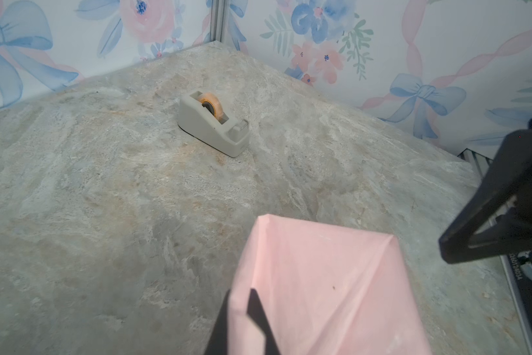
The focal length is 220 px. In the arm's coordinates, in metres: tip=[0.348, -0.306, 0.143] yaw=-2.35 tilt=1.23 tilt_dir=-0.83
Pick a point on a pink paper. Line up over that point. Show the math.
Pink paper: at (325, 274)
Where the gripper would land: (217, 351)
Offset right in the image ≈ 0.043 m
Offset up in the image ≈ 0.013 m
Image right, in the arm's axes = (cos(yaw), sin(yaw)) = (cos(-2.35), sin(-2.35)) = (-0.703, -0.711)
Image up, in the arm's axes = (-sin(yaw), cos(yaw)) = (0.711, -0.703)
Move = offset right × image right + offset up × image up = 0.043 × (-0.703, -0.711) + 0.013 × (0.711, -0.703) = (-0.021, -0.040) m
Target = tip + move = (0.348, -0.306) + (-0.021, -0.040) = (0.327, -0.346) m
Length of the move = √((-0.021)² + (-0.040)²) = 0.045 m
Lined up already (within 0.02 m)? 0.045 ≥ 0.02, so no
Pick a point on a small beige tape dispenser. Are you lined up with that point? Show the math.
Small beige tape dispenser: at (206, 122)
Where the gripper would land: (217, 351)
Offset right in the image ≈ -0.039 m
Offset up in the image ≈ 0.256 m
Image right, in the arm's axes = (cos(yaw), sin(yaw)) = (cos(-2.35), sin(-2.35)) = (-0.703, -0.711)
Image up, in the arm's axes = (-sin(yaw), cos(yaw)) = (0.711, -0.703)
Move = offset right × image right + offset up × image up = -0.039 × (-0.703, -0.711) + 0.256 × (0.711, -0.703) = (0.209, -0.152) m
Target = tip + move = (0.348, -0.306) + (0.209, -0.152) = (0.557, -0.458) m
Length of the move = √(0.209² + (-0.152)²) = 0.258 m
Lined up (within 0.02 m)? 0.258 ≥ 0.02, so no
